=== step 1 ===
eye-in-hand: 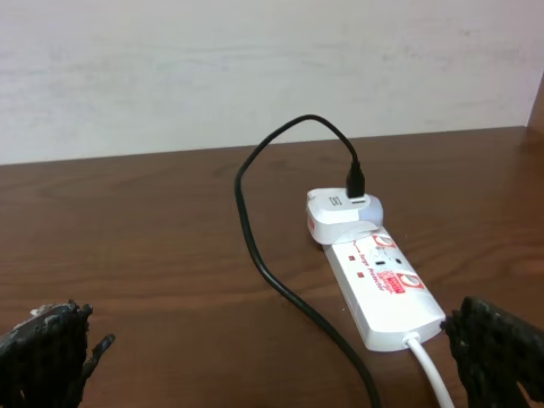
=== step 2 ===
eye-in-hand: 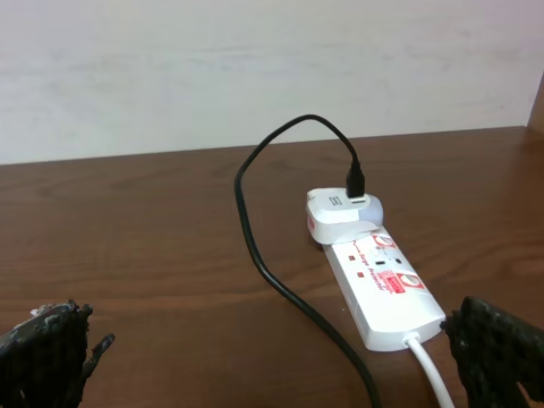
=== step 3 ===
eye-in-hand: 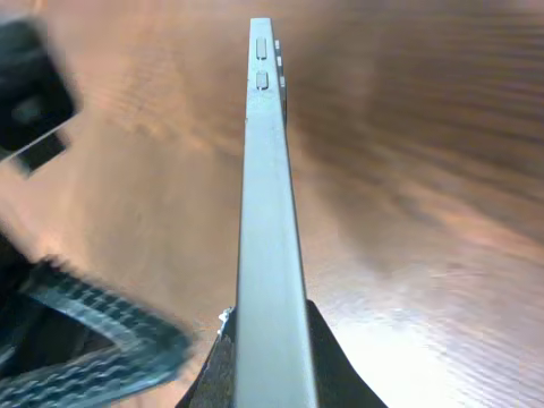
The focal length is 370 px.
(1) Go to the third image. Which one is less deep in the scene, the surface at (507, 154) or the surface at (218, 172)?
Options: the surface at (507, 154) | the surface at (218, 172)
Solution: the surface at (507, 154)
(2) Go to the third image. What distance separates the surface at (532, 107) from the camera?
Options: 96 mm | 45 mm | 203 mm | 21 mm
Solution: 203 mm
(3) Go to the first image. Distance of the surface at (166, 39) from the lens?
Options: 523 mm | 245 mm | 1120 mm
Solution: 523 mm
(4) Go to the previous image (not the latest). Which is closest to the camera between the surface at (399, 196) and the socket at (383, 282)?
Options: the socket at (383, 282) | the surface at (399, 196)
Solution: the socket at (383, 282)
